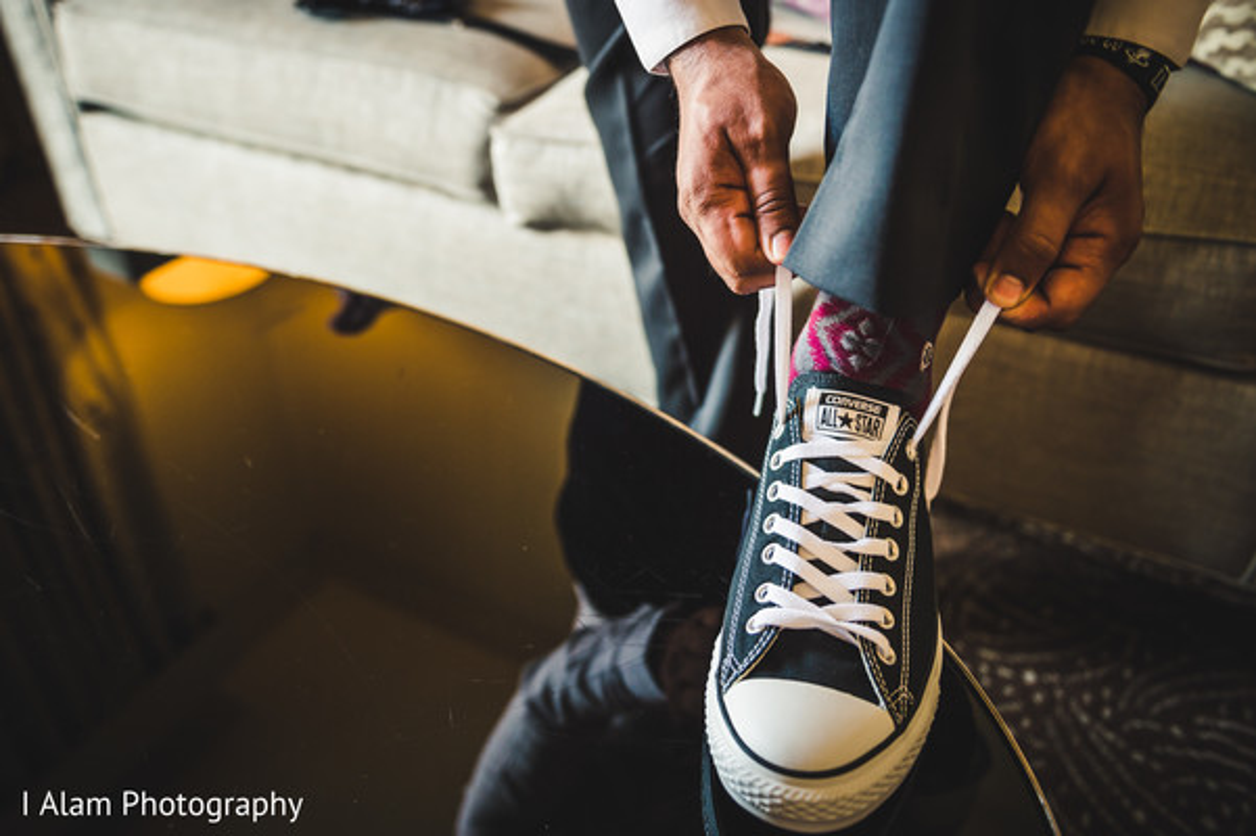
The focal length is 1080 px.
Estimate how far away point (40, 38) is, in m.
1.28
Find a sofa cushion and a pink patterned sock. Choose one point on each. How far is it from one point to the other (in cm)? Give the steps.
Sofa cushion: pixel (577, 164), depth ~ 97.9 cm
Pink patterned sock: pixel (866, 350), depth ~ 60.1 cm
Offset in the image plane ~ 26.3 cm
Depth offset = 97.9 - 60.1 = 37.8 cm
Straight-line distance = sqrt(offset in the image plane**2 + depth offset**2) = sqrt(26.3**2 + 37.8**2) = 46.0 cm
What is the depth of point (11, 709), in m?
0.52
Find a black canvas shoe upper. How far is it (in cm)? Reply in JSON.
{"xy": [874, 611], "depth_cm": 53.4}
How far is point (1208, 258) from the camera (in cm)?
80.6
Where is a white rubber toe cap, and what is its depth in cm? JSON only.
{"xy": [803, 724], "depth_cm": 48.8}
